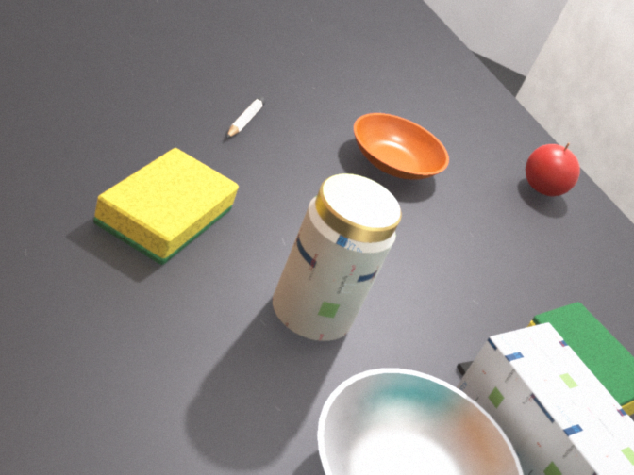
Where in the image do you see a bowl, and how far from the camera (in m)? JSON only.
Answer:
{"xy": [399, 146], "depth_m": 0.874}

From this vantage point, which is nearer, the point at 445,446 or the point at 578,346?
the point at 445,446

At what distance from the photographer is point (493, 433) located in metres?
0.556

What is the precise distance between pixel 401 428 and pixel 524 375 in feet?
0.308

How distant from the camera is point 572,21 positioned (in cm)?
140.2

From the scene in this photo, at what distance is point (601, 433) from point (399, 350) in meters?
0.169

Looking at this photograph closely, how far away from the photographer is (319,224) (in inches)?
21.96

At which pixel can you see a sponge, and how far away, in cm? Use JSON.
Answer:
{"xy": [165, 205], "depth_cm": 63.6}

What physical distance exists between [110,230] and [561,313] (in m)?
0.380

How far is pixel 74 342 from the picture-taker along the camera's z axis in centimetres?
54.4

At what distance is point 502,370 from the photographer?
0.564 m

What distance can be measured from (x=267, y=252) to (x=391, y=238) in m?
0.142

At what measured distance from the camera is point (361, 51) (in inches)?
40.92

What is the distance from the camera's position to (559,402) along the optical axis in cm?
54.1

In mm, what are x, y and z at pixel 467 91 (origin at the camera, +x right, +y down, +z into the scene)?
(198, -192, 1050)

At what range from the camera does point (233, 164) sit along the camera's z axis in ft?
2.485

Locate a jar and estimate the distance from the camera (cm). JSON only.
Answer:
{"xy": [336, 256], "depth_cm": 55.7}

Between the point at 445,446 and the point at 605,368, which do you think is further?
the point at 605,368

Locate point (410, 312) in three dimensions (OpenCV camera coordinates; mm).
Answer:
(79, 63, 677)

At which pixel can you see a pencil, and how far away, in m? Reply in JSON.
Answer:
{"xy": [246, 116], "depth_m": 0.810}
